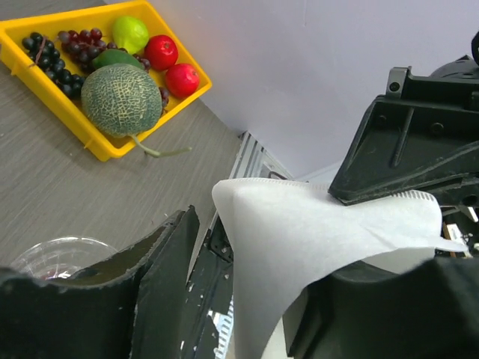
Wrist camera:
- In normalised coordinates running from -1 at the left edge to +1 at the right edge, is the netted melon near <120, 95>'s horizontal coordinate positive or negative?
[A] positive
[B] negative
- B
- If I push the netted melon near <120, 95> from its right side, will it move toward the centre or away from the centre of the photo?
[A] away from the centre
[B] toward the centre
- A
